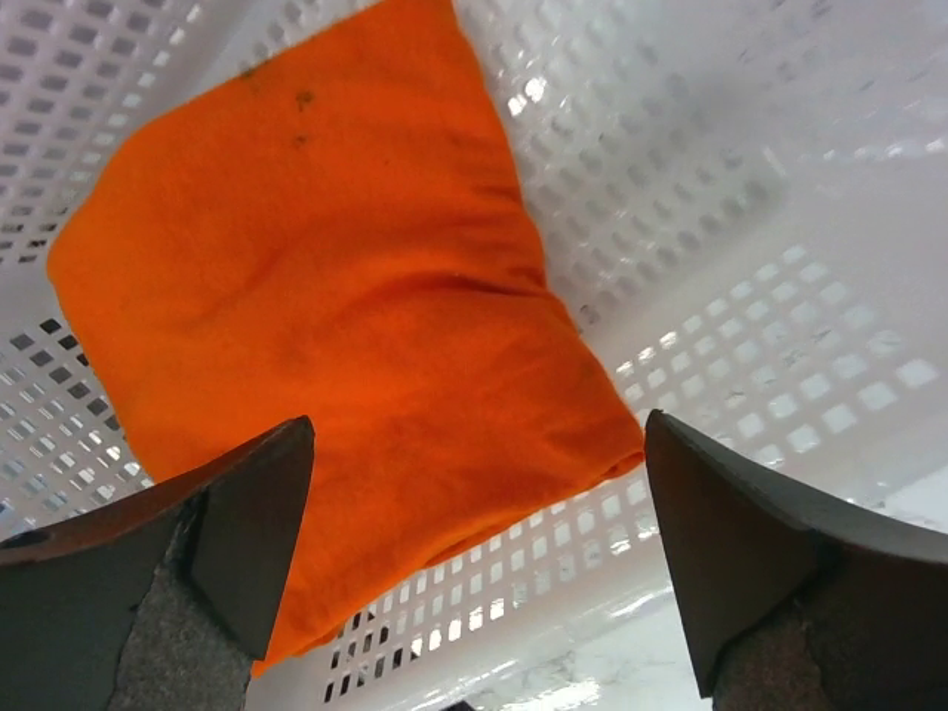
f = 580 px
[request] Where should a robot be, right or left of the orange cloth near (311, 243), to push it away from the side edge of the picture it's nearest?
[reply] Left
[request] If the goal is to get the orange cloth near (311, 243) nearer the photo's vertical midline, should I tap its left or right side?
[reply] Left
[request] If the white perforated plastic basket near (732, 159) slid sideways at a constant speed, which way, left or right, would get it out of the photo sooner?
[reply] Right
